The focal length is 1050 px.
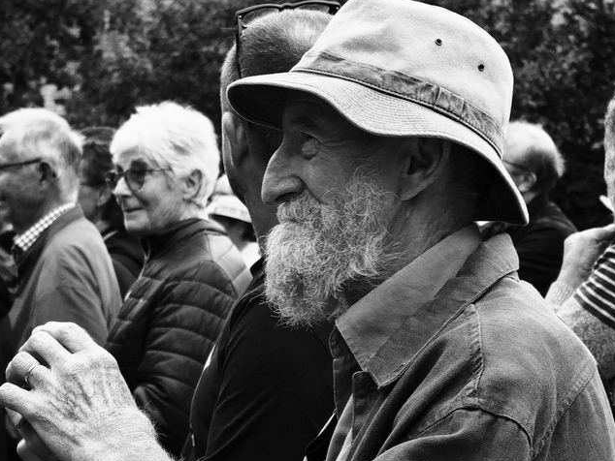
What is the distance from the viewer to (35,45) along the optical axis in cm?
1412

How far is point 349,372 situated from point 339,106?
1.57ft

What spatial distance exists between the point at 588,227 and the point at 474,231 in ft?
23.5

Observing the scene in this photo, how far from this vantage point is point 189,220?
4240 mm

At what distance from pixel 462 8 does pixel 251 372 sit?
9.64 meters

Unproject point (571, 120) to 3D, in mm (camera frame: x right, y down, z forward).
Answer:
(2372, -989, 9327)

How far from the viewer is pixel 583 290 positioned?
10.2ft

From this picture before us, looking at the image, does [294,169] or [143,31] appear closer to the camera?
[294,169]

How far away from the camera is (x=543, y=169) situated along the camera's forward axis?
5.44 meters

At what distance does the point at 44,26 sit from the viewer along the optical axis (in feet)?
46.0

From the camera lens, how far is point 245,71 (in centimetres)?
267

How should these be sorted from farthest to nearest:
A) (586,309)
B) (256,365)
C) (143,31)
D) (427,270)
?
(143,31) > (586,309) > (256,365) > (427,270)

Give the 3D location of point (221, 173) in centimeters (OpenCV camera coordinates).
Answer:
(-70, -47, 868)

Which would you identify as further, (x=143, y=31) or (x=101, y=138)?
(x=143, y=31)

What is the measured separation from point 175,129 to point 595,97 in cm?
557

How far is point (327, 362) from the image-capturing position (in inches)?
91.3

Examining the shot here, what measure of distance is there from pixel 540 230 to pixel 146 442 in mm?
3744

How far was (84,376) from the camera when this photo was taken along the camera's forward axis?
5.93 feet

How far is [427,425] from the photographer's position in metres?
1.59

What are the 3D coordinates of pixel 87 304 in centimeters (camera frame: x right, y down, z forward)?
(-95, 32, 464)

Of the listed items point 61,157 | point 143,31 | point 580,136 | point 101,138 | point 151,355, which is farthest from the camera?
point 143,31

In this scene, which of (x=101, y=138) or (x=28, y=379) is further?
(x=101, y=138)

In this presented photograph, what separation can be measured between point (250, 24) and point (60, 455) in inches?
52.5
